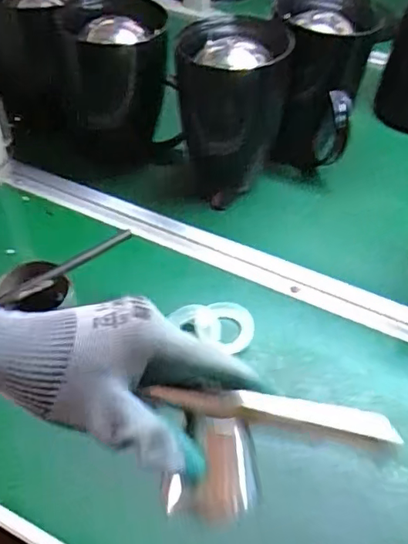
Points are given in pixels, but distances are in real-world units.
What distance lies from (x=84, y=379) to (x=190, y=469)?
3.05 inches

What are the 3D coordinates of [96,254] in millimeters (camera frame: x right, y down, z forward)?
(-110, -18, 576)

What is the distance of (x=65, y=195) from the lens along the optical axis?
72.3 centimetres

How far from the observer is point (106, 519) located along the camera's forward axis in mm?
482

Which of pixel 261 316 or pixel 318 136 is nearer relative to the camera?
pixel 261 316

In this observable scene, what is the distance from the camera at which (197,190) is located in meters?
0.72

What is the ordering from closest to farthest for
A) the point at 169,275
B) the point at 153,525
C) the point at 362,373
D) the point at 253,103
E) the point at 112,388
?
the point at 112,388 < the point at 153,525 < the point at 362,373 < the point at 169,275 < the point at 253,103

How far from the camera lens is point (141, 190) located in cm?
75.8

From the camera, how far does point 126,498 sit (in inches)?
18.96

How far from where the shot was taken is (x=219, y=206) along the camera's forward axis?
2.365ft

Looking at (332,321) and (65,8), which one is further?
(65,8)

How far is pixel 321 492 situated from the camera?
480 millimetres

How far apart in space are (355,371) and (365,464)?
97 mm

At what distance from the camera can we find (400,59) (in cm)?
80.4

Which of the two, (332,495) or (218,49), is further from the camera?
(218,49)

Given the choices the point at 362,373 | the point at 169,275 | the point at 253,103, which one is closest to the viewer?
the point at 362,373

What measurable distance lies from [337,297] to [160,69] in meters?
0.35

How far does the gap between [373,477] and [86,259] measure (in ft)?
1.10

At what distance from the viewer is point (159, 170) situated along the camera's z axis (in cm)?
75.3

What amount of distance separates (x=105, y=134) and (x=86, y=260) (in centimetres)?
32.3

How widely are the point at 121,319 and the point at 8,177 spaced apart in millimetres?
494

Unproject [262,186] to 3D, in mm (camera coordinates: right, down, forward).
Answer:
(74, -109, 721)

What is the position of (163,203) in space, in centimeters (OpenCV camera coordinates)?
(-5.1, -8.7, 72.4)
